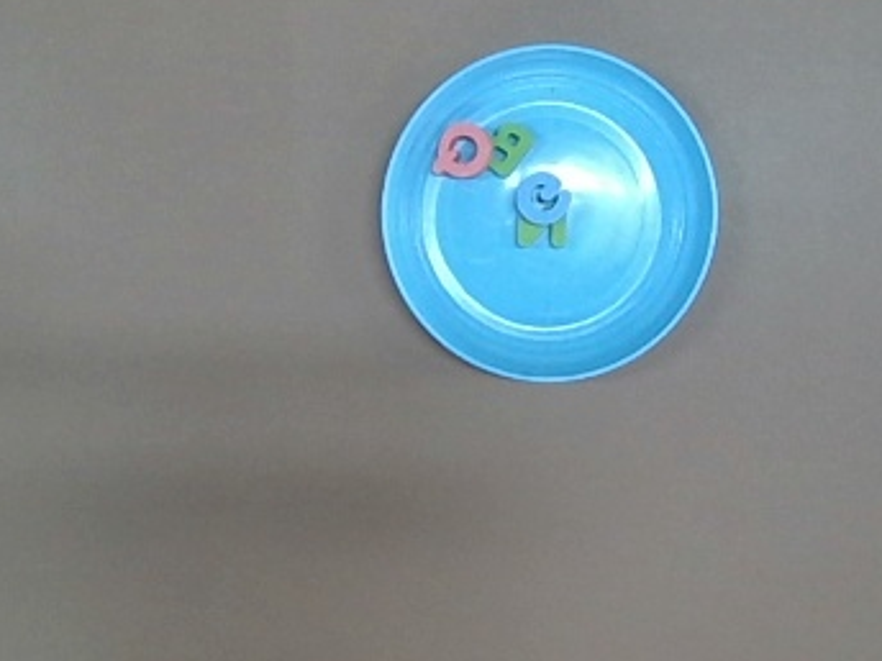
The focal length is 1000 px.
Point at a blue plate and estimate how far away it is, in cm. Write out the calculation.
Position in the image: (552, 298)
Endpoints: (380, 212), (716, 212)
Size in pixels = 716 - 380 = 336 px
Physical size ~ 19.8 cm
Depth = focal length * physical size / size in pixels = 1000 * 19.8 / 336 = 58.9 cm
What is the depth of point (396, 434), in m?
0.62
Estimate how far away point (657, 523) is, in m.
0.62
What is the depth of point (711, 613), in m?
0.63
